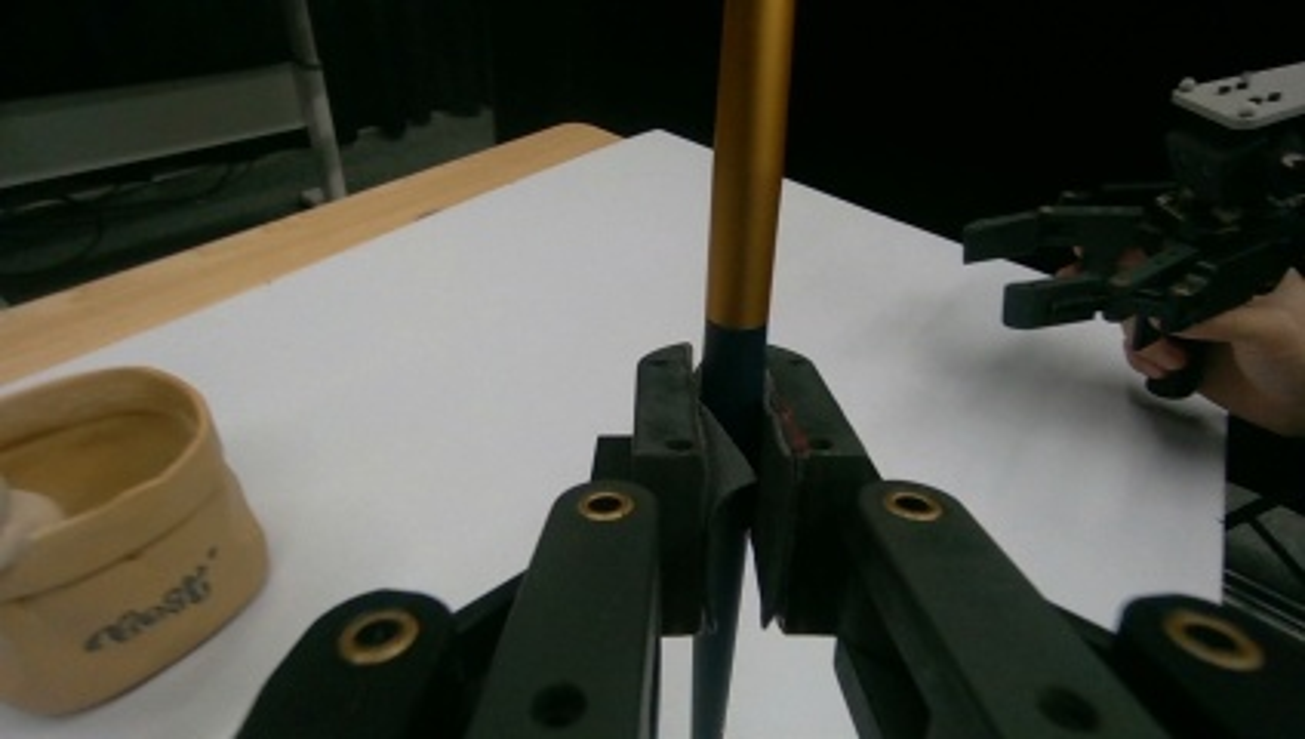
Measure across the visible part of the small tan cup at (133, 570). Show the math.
Real size ≈ 10.3 cm
Edge pixels: (133, 367), (133, 688)
Apparent size = 688 - 367 = 321 px
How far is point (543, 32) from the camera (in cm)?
130.7
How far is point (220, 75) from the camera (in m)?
1.454
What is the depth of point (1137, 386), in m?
0.416
